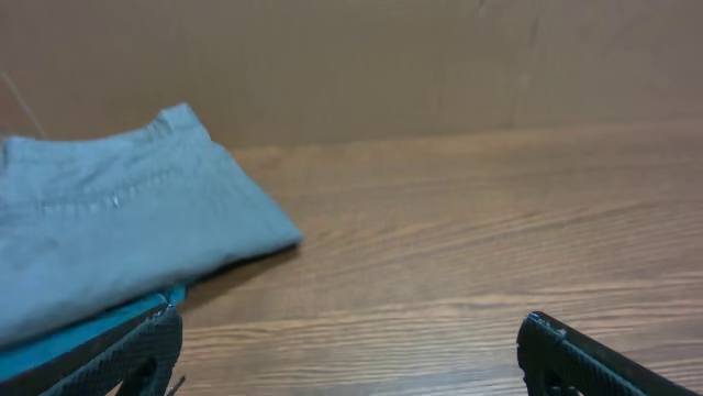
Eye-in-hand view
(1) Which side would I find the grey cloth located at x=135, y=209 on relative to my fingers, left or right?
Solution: Left.
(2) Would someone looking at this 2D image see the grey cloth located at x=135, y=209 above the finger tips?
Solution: Yes.
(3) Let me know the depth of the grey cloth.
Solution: 0.35 meters.
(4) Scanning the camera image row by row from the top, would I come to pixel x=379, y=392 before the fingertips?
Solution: No.
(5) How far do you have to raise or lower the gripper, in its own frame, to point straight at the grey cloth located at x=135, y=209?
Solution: Down 0.09 meters.
